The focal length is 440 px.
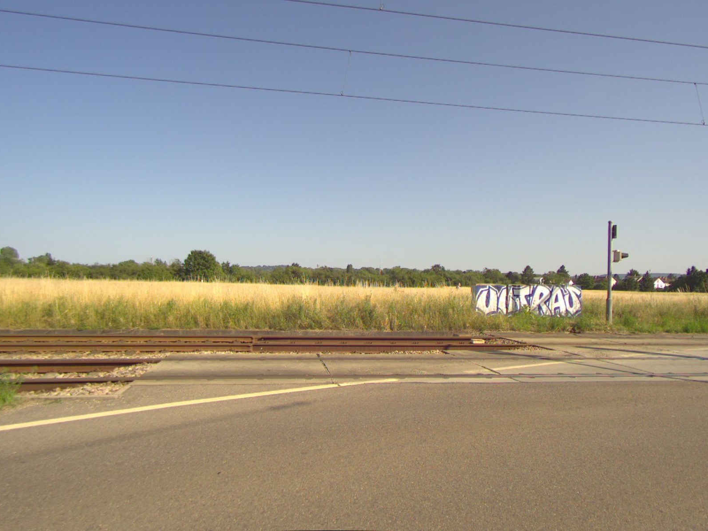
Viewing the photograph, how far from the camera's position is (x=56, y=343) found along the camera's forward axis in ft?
27.2

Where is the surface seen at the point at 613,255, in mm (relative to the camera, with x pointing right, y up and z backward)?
(8105, 308, -14034)

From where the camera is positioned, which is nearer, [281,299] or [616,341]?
[616,341]

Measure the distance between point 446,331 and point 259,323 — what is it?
16.3 ft

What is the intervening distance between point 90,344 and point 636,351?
35.6 ft

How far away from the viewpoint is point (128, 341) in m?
8.54

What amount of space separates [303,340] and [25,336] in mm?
5487

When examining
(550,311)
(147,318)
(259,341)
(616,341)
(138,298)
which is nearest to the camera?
(259,341)

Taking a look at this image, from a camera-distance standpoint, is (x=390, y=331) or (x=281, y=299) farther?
(x=281, y=299)

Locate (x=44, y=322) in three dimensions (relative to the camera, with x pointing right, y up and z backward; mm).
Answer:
(-7751, -1367, -10545)

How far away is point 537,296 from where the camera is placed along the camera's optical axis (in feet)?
51.8

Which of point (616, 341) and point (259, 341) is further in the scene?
point (616, 341)

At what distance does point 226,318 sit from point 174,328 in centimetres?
159

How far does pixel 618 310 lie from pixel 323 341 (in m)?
10.4

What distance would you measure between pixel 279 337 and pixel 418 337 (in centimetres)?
333

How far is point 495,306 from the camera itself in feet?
49.8

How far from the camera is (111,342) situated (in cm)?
852

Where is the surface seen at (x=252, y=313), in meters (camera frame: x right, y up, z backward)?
(-2.83, -1.26, -11.91)

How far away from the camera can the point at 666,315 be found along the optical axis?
53.1ft

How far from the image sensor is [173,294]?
11769 mm

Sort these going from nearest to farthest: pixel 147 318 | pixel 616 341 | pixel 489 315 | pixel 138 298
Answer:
1. pixel 616 341
2. pixel 147 318
3. pixel 138 298
4. pixel 489 315

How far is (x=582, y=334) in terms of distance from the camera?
11431 mm

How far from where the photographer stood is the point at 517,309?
14523 millimetres
